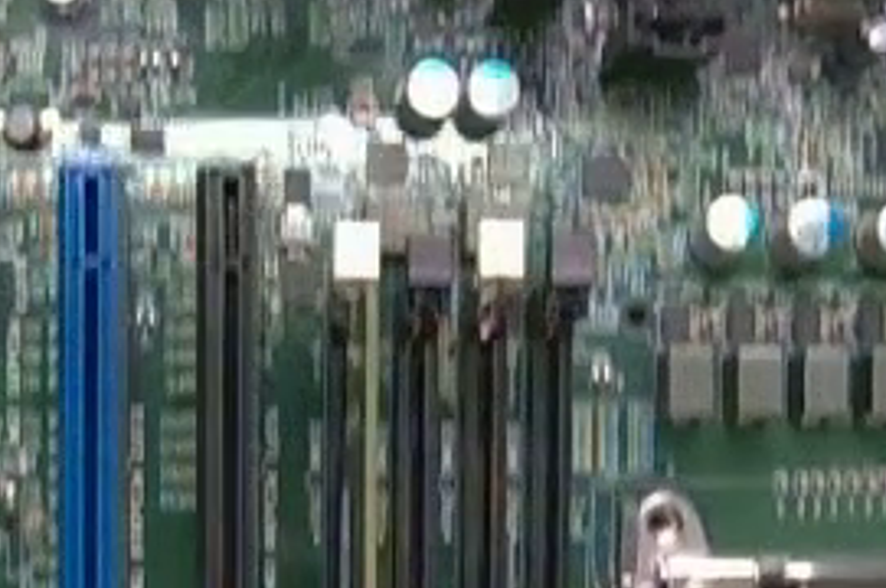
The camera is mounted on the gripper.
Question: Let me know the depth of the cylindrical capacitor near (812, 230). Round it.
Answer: 0.19 m

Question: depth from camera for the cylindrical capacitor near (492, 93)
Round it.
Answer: 0.19 m

